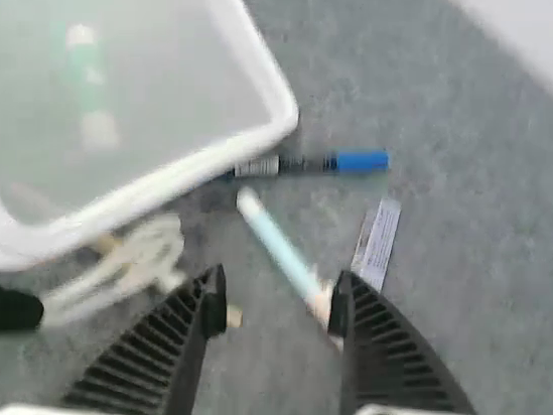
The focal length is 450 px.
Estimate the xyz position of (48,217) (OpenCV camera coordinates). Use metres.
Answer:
(-0.121, 0.005, 0.241)

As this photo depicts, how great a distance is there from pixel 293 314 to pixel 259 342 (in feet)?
0.084

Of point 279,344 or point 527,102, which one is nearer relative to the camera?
point 279,344

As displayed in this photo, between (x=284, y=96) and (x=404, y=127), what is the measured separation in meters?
0.091

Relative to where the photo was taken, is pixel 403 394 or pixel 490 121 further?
pixel 490 121

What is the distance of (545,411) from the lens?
0.288 meters

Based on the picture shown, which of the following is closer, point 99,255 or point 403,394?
point 403,394

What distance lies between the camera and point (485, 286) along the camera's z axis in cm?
30.4

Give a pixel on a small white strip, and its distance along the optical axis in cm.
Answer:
(377,242), 29.1 cm

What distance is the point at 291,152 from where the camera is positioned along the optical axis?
0.295m

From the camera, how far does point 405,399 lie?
0.083m

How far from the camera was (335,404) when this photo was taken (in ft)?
0.832

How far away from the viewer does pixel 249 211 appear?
0.272 metres

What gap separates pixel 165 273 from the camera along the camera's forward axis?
0.817ft

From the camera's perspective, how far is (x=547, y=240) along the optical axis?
13.02 inches

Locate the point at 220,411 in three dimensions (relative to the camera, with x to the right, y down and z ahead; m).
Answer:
(-0.029, 0.105, 0.237)

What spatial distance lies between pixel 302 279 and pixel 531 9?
30.2cm

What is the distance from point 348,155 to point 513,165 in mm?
136

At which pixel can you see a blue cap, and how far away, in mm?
(362, 161), 304 mm

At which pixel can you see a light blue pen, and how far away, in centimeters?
[276, 246], 26.8 centimeters
